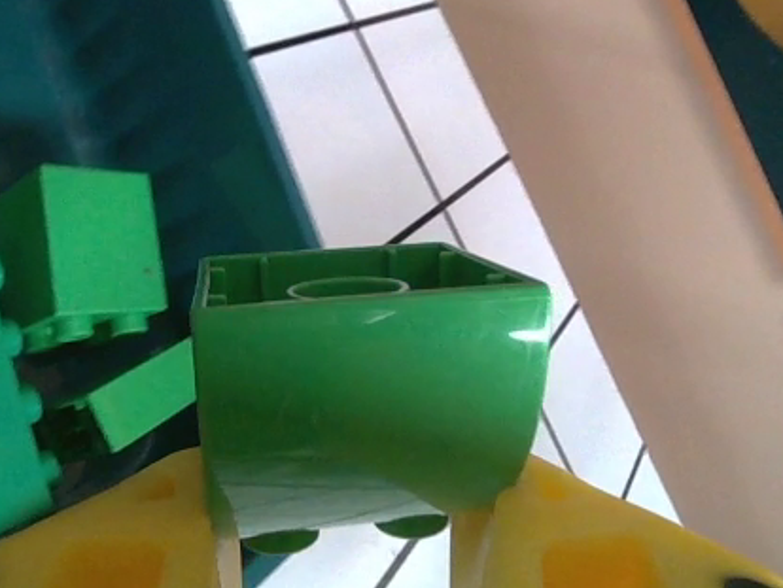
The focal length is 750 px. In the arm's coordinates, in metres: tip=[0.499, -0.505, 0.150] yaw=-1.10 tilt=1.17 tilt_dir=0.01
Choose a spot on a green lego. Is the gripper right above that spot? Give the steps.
Green lego: at (369, 401)
Where the gripper would land: (338, 498)
Error right in the picture ~ -0.020 m (measured parallel to the ground, though from here the point appears right of the landing spot)
Error up in the picture ~ 0.005 m
Picture right, in the arm's axes = (cos(yaw), sin(yaw)) = (cos(-1.10), sin(-1.10)) = (0.454, -0.891)
Picture up, in the arm's axes = (-sin(yaw), cos(yaw)) = (0.891, 0.454)
Move = error right * picture right + error up * picture up = -0.020 * (0.454, -0.891) + 0.005 * (0.891, 0.454) = (-0.005, 0.020) m
New position = tip + move = (0.499, -0.505) + (-0.005, 0.020) = (0.494, -0.485) m
Length of the move = sqrt((-0.005)**2 + 0.020**2) = 0.021 m
Lined up (within 0.02 m)? 0.021 >= 0.02, so no
